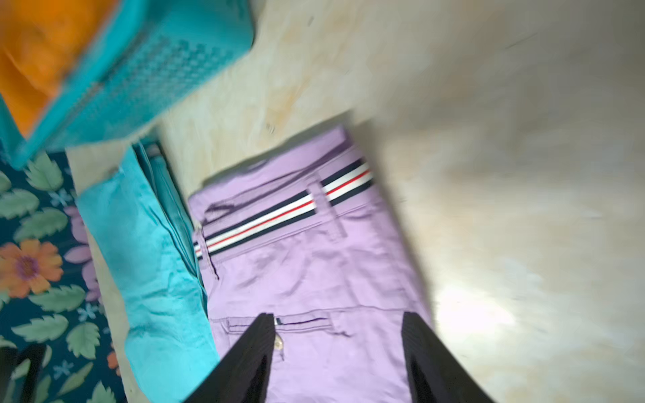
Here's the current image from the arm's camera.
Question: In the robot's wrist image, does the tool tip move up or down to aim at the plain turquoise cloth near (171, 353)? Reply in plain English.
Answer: Shift down.

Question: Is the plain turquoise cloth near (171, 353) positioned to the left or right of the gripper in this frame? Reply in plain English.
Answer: Left, that's it.

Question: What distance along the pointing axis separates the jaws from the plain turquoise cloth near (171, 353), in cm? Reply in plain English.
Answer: Estimated 12 cm.

